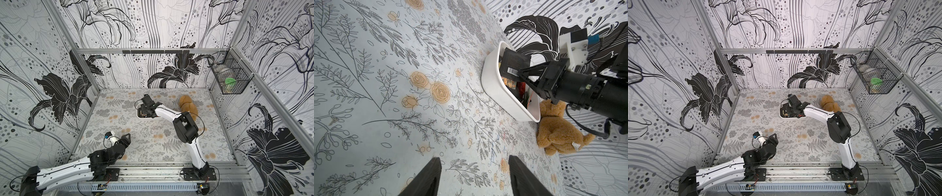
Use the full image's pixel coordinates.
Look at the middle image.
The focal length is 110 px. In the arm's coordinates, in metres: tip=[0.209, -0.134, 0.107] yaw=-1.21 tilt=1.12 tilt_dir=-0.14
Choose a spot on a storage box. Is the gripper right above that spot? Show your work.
Storage box: at (493, 88)
Spot straight below the gripper: (424, 158)
Error right in the image ≈ 0.126 m
Error up in the image ≈ 0.142 m
Image right, in the arm's axes = (cos(yaw), sin(yaw)) = (cos(-1.21), sin(-1.21)) = (0.353, -0.936)
Image up, in the arm's axes = (-sin(yaw), cos(yaw)) = (0.936, 0.353)
Move = error right × image right + error up × image up = 0.126 × (0.353, -0.936) + 0.142 × (0.936, 0.353) = (0.177, -0.068) m
New position = tip + move = (0.209, -0.134) + (0.177, -0.068) = (0.386, -0.202) m
Length of the move = √(0.177² + (-0.068)²) = 0.190 m
Lined up (within 0.02 m)? 0.190 ≥ 0.02, so no
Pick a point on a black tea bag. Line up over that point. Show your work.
Black tea bag: at (512, 62)
Spot straight below the gripper: (424, 158)
Error right in the image ≈ 0.172 m
Error up in the image ≈ 0.221 m
Image right, in the arm's axes = (cos(yaw), sin(yaw)) = (cos(-1.21), sin(-1.21)) = (0.353, -0.936)
Image up, in the arm's axes = (-sin(yaw), cos(yaw)) = (0.936, 0.353)
Move = error right × image right + error up × image up = 0.172 × (0.353, -0.936) + 0.221 × (0.936, 0.353) = (0.268, -0.083) m
New position = tip + move = (0.209, -0.134) + (0.268, -0.083) = (0.477, -0.217) m
Length of the move = √(0.268² + (-0.083)²) = 0.281 m
Lined up before moving (within 0.02 m)? 0.281 ≥ 0.02, so no
